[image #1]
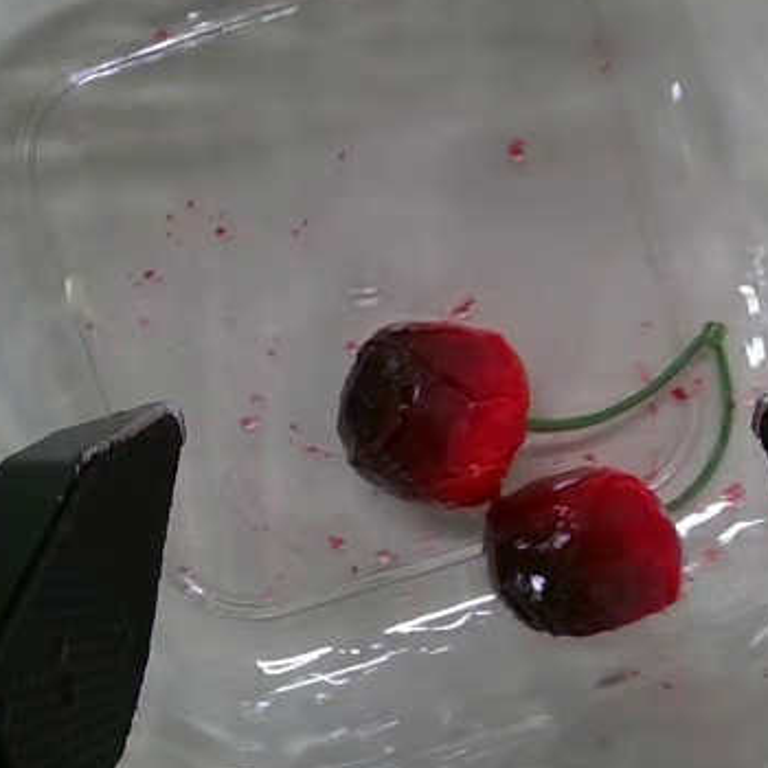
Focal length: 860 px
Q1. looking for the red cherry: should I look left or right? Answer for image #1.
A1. Right.

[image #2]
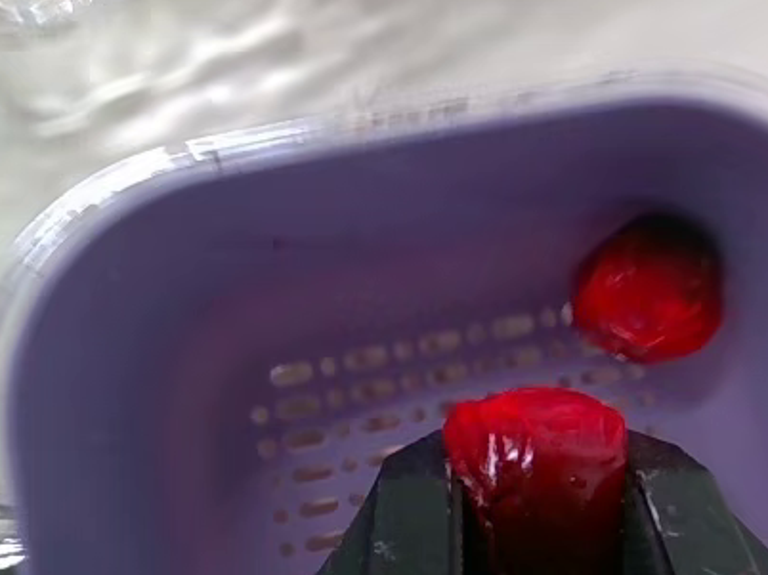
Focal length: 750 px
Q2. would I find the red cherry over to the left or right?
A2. Right.

